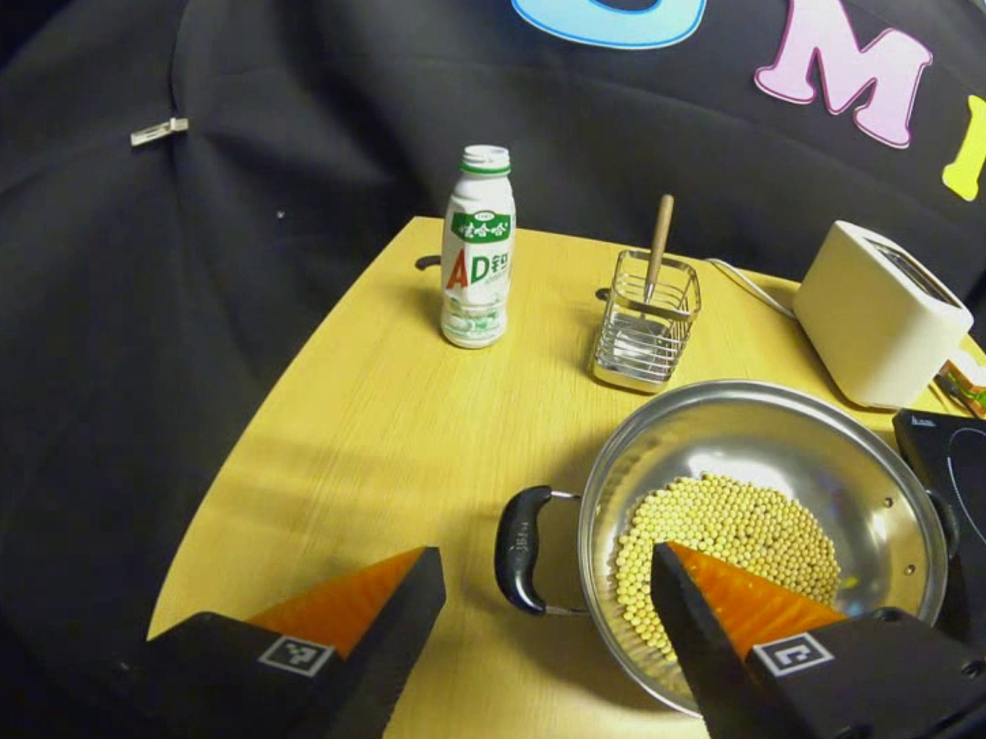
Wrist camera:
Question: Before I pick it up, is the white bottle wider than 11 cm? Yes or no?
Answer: No.

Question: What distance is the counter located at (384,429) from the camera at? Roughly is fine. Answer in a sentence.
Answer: The counter lies at roughly 31 cm from the camera.

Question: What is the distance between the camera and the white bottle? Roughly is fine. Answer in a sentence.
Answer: The camera is separated from the white bottle by 34 cm.

